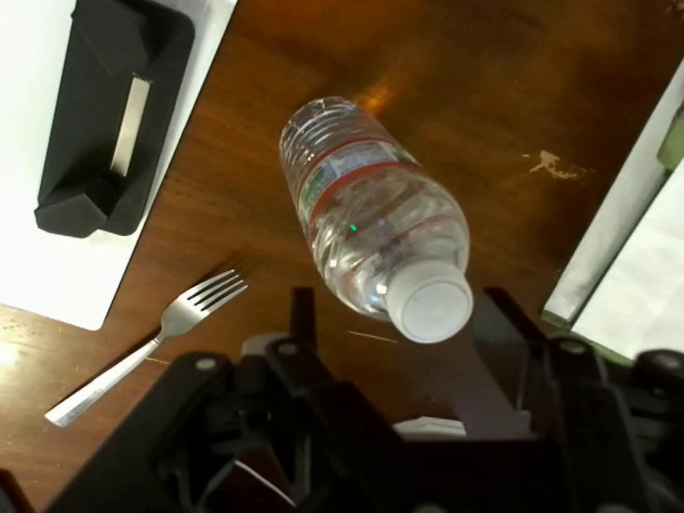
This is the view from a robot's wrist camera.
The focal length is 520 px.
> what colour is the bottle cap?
White
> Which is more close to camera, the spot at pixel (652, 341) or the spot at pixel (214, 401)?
spot at pixel (214, 401)
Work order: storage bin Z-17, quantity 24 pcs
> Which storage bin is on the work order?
Z-17
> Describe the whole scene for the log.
The camera looks down at a brown wooden table with a clear plastic bottle near the middle and a fork to its lower left. A black object with a metallic strip rests on a white sheet at the upper left, and more white, flat items are at the right edge. Dark gripper parts fill the bottom of the frame.
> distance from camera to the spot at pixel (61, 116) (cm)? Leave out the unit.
28.5
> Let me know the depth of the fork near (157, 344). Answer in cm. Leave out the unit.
38.2
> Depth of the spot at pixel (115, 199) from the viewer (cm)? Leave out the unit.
29.8
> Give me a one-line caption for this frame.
A gripper's view of a clear plastic bottle and a fork on a brown wooden table.
